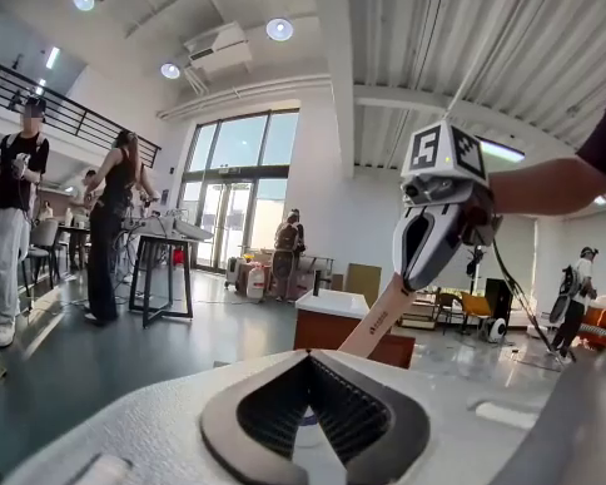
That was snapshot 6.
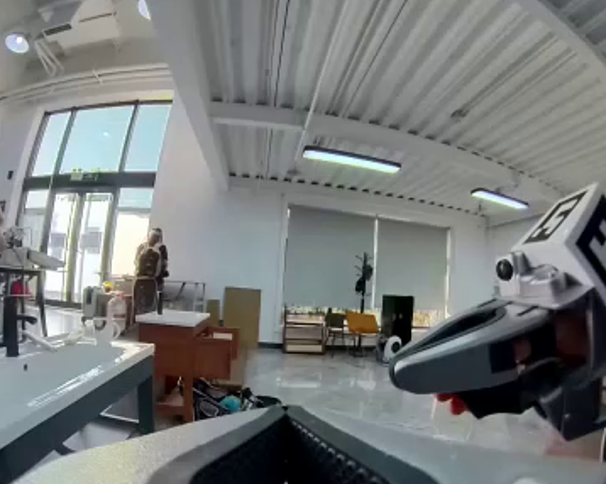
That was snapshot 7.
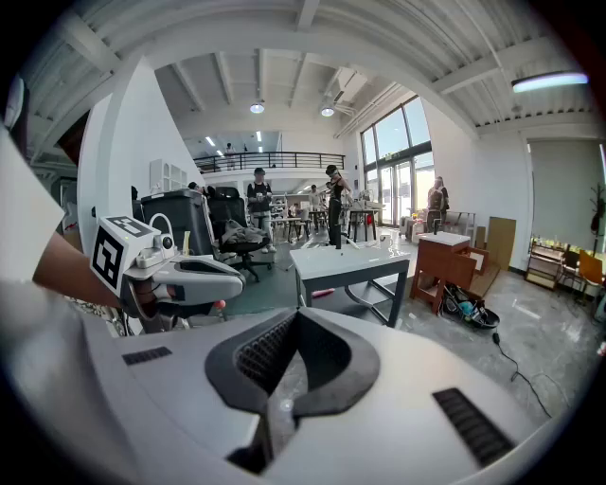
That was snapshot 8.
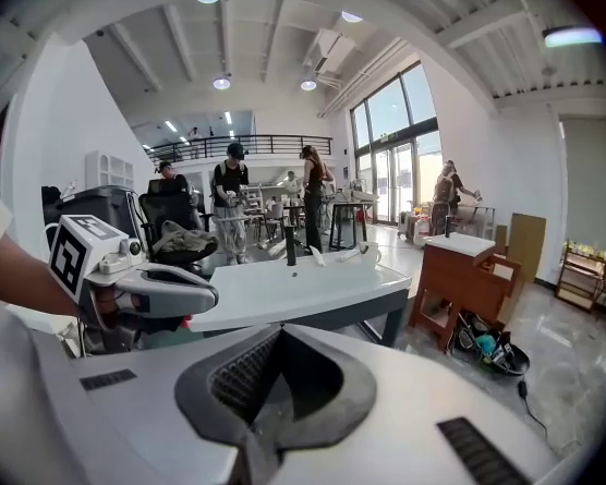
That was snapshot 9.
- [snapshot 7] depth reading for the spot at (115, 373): 0.6 metres.
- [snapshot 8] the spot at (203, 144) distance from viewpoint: 5.6 metres.
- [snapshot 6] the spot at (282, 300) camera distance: 3.0 metres.
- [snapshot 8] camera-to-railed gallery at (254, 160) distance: 6.1 metres.
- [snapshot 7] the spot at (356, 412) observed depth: 2.0 metres.
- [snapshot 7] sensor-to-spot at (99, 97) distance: 4.3 metres.
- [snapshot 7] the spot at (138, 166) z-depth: 4.5 metres.
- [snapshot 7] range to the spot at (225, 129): 3.0 metres.
